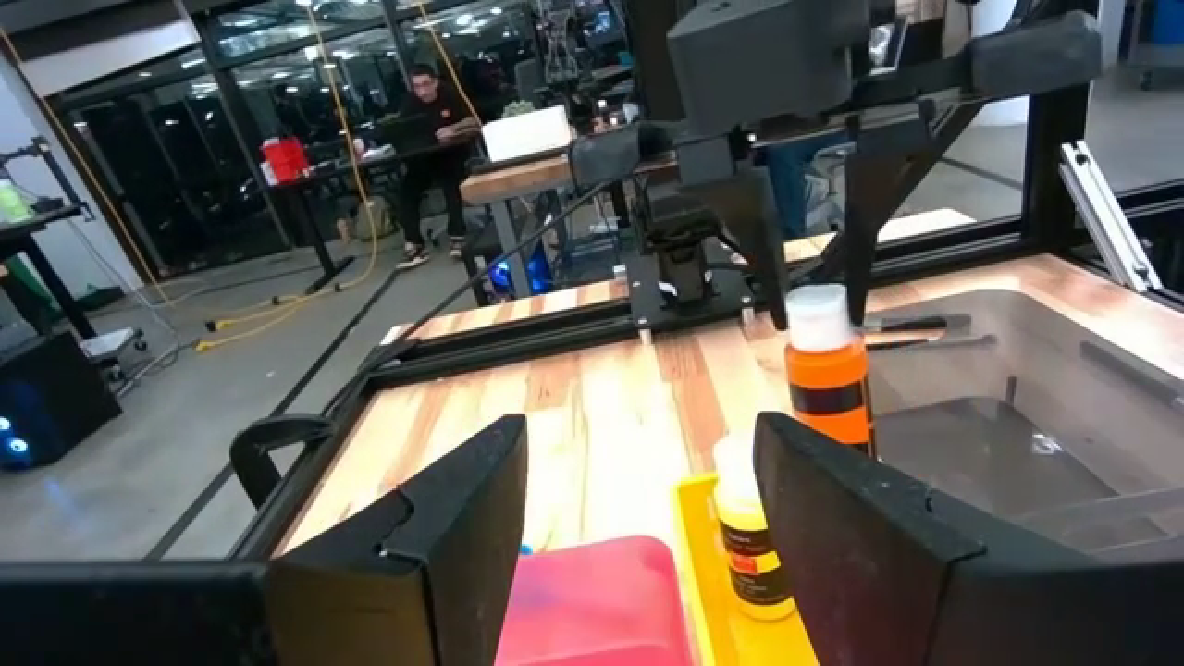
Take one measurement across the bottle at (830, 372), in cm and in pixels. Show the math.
Real size ≈ 3.3 cm
Endpoints: (788, 376), (867, 369)
Size in pixels = √((867 - 788)² + (376 - 369)²) = 79 px
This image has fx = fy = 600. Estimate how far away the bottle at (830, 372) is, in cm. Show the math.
Distance = focal length × real size / size in pixels = 600 × 3.3 / 79 = 25.1 cm
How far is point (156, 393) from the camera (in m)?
3.312
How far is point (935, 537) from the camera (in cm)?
6.3
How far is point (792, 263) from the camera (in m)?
0.667
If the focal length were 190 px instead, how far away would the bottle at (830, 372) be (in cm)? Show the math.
Distance = focal length × real size / size in pixels = 190 × 3.3 / 79 = 7.9 cm
